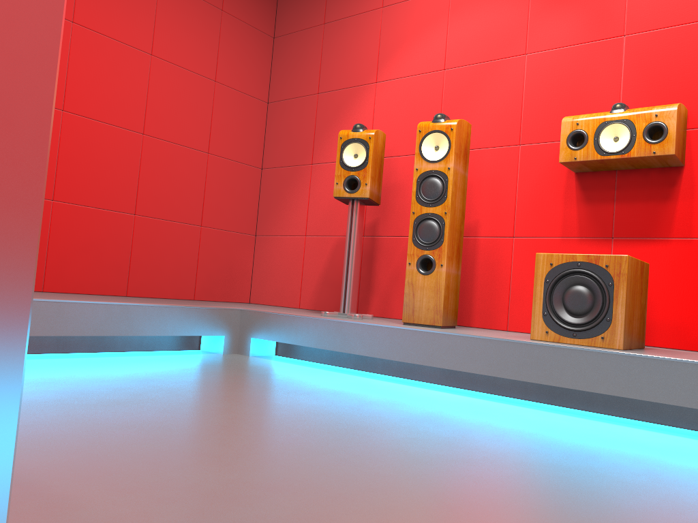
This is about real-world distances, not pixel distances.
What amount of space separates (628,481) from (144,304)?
7.19 ft

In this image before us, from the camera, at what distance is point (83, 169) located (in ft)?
11.2

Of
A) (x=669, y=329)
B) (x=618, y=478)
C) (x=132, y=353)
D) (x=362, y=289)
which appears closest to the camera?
(x=618, y=478)

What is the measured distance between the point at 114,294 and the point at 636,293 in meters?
2.80

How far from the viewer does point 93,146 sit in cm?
346

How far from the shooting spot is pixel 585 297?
7.74 feet

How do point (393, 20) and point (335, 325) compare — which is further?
point (393, 20)

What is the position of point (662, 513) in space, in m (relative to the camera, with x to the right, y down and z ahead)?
(0.61, 0.49, 1.17)

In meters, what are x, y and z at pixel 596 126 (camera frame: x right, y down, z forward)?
(1.14, -0.62, 2.78)

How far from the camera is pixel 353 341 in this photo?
9.26ft

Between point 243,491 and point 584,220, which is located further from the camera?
point 584,220

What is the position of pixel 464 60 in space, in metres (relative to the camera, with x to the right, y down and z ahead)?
(0.67, -1.17, 3.51)

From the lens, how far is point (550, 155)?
124 inches

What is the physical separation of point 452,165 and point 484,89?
786 mm

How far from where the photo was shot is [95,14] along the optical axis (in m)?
3.45

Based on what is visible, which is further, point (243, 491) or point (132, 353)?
point (132, 353)

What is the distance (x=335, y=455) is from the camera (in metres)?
1.40

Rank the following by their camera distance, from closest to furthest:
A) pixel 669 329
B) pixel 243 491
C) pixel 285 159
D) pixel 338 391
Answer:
pixel 243 491 → pixel 338 391 → pixel 669 329 → pixel 285 159

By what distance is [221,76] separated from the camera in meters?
4.17

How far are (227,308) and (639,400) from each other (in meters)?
2.01

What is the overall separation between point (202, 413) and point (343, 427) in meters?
0.40

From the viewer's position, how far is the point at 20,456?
47.0 inches

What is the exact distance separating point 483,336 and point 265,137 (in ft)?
8.78
